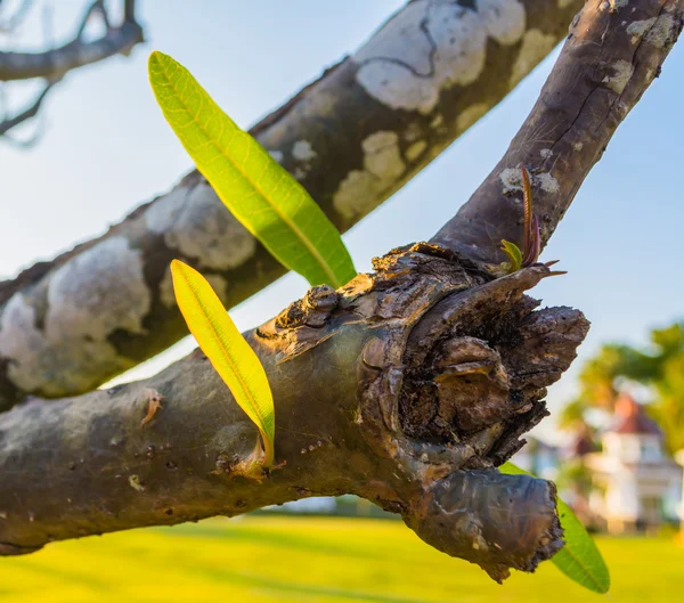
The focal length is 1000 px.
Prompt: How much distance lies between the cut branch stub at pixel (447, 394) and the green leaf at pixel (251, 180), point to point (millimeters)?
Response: 127 mm.

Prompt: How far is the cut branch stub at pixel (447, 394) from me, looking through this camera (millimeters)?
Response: 355 mm.

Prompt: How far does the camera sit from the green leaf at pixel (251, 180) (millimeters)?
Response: 414 mm.

